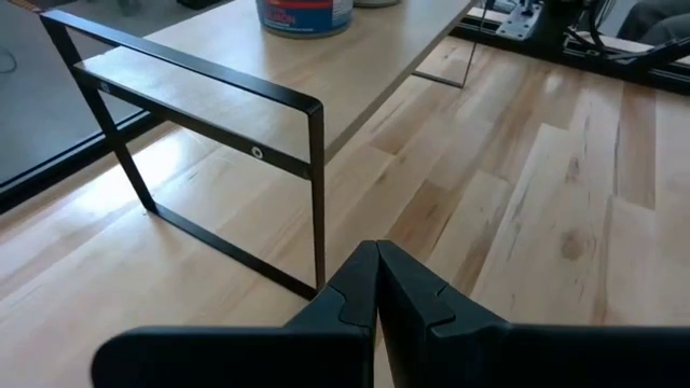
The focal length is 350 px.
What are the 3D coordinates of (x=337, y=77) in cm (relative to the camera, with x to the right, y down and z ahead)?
(-0.6, -8.2, 23.8)

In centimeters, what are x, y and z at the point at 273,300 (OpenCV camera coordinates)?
(-5.9, 8.3, 28.1)

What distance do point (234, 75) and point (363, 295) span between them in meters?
0.146

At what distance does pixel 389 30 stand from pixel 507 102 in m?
0.282

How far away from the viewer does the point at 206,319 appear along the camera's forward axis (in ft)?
0.880

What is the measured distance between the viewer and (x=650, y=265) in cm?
31.3

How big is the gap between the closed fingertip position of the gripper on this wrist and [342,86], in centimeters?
15.1

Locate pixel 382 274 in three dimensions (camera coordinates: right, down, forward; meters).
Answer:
(0.009, 0.019, 0.085)

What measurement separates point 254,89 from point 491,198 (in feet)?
0.934

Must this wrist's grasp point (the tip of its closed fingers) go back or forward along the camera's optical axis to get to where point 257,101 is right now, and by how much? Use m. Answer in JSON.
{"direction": "forward", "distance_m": 0.102}

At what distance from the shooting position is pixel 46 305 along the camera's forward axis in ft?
0.895

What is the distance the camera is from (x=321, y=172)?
0.182m

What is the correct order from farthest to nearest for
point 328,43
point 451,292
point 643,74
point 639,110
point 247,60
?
point 643,74 > point 639,110 > point 328,43 > point 247,60 > point 451,292

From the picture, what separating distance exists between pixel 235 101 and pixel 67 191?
272 mm

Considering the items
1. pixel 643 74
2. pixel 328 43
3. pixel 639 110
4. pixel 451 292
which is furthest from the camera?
pixel 643 74

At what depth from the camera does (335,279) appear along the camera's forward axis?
0.076 meters

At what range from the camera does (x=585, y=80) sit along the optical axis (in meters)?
0.556

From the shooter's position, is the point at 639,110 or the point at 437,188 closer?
the point at 437,188

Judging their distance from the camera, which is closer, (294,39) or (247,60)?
(247,60)

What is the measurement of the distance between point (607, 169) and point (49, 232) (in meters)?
0.592

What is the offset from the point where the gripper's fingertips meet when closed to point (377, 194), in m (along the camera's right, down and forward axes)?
(0.022, -0.022, 0.257)

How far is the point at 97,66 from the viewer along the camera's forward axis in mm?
235

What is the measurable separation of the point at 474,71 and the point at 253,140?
0.487 meters

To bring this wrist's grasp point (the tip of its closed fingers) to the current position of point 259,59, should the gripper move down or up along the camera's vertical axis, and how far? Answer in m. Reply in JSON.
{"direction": "up", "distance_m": 0.118}

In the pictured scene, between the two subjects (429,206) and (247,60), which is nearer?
(247,60)

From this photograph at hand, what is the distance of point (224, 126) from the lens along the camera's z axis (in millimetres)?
193

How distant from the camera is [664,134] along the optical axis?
1.497 feet
